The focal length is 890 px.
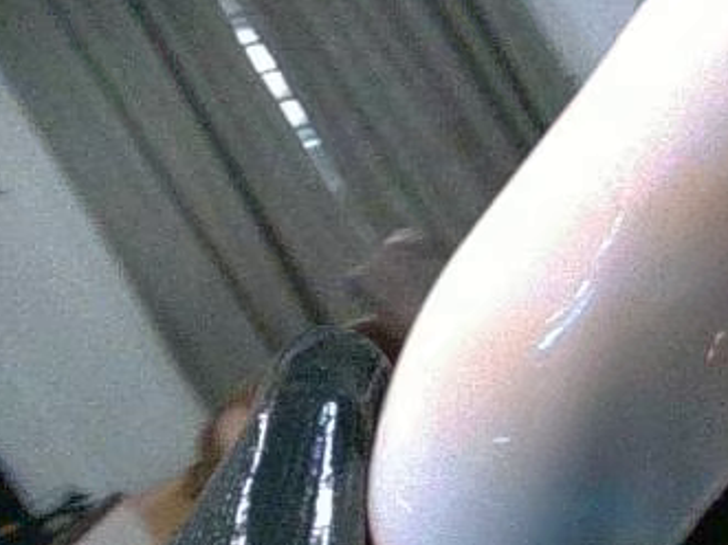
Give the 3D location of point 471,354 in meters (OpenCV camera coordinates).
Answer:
(0.008, 0.006, 0.062)

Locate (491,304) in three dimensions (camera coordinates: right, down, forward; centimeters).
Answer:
(0.9, 0.2, 6.2)

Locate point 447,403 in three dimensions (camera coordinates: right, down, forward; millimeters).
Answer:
(6, 9, 63)

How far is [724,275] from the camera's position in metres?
0.056

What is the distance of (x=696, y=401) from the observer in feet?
0.189

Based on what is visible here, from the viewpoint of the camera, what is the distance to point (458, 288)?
2.59 inches

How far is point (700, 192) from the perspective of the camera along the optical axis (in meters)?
0.057

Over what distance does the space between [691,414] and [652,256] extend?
1.1 cm

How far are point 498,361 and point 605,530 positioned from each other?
0.044 feet

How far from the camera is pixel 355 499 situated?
0.205 ft

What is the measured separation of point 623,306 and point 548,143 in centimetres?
1.4

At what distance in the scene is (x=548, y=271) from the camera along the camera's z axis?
60 millimetres

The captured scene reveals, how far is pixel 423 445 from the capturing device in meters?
0.063

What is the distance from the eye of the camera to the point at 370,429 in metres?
0.068

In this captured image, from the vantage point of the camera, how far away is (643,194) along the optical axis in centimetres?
5.8
